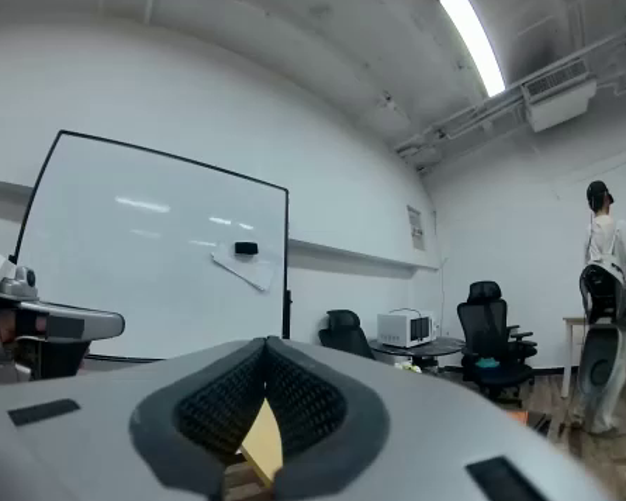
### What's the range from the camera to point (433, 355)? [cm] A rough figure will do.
132 centimetres

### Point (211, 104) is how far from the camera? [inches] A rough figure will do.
43 inches

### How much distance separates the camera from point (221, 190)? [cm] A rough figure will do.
90 centimetres

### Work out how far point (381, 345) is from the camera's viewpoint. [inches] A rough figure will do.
65 inches

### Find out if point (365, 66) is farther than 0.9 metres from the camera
yes

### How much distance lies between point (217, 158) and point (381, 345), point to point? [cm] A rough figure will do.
181 centimetres

